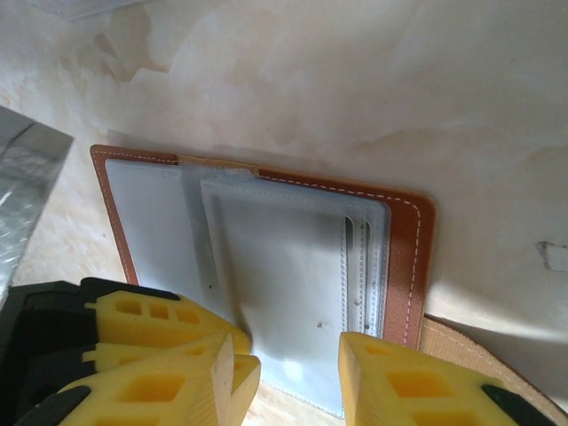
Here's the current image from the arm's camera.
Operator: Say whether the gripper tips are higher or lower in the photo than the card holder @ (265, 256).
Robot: lower
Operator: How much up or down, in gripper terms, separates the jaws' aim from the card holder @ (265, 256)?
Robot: 3mm up
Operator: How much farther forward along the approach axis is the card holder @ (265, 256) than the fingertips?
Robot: 40mm
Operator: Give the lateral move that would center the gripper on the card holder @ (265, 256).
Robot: 7mm left
